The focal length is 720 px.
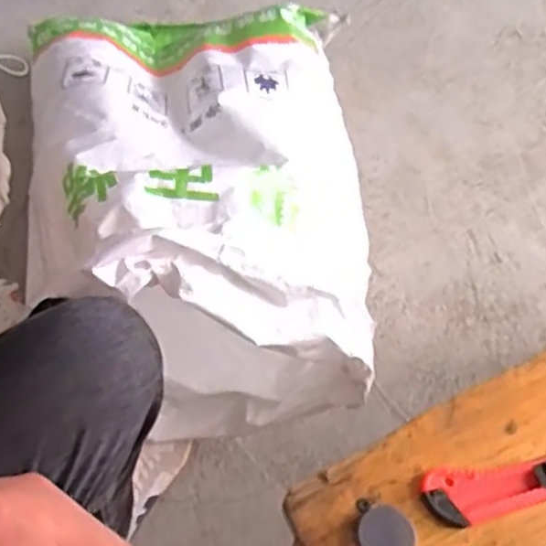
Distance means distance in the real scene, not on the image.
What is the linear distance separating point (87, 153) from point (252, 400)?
360 mm

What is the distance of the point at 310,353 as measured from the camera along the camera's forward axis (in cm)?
76.5

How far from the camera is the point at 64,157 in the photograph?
2.794 feet

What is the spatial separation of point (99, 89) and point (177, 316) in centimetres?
32.8

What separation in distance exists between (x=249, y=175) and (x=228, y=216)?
0.089 m

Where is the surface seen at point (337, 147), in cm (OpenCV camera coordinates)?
(8.7, -17.5, 101.3)

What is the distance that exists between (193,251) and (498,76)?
0.825 metres

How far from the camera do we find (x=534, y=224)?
116.1 centimetres

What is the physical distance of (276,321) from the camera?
28.97 inches

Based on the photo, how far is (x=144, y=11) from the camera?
4.336 ft

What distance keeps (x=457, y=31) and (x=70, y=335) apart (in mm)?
1100

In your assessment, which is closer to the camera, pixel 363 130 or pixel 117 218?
pixel 117 218

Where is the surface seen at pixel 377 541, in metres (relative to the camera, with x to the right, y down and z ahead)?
(0.059, 0.155, 0.435)

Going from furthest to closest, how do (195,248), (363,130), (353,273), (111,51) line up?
1. (363,130)
2. (111,51)
3. (353,273)
4. (195,248)

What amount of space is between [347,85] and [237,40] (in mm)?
238

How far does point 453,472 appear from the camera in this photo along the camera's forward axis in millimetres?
459

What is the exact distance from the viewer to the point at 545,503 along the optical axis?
18.44 inches

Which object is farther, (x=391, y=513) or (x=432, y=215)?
(x=432, y=215)

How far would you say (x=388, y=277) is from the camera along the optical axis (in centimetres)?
109.5

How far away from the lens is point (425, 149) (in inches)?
47.49

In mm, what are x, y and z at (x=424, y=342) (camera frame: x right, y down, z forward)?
(210, 96, 1053)

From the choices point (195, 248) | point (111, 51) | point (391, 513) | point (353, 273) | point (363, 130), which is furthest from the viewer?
point (363, 130)

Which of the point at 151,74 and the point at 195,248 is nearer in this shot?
the point at 195,248
